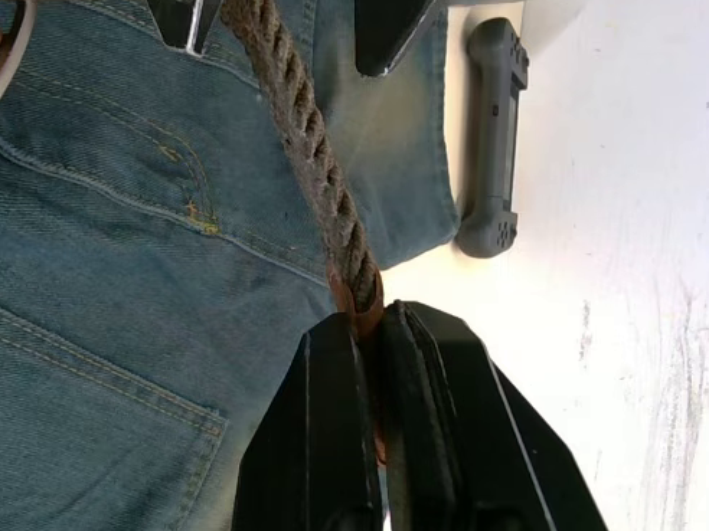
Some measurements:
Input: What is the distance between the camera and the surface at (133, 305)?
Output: Roughly 21.9 cm
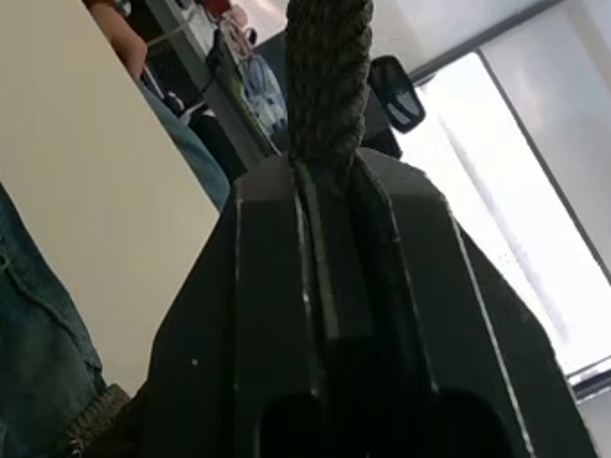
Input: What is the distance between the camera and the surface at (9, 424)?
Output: Roughly 25.9 cm
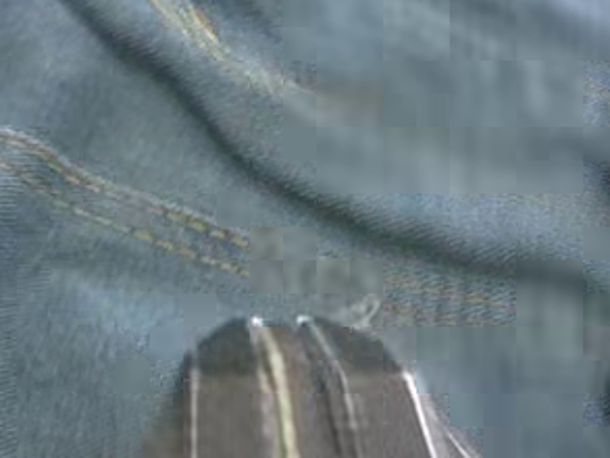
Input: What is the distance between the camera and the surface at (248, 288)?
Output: Roughly 15.2 cm
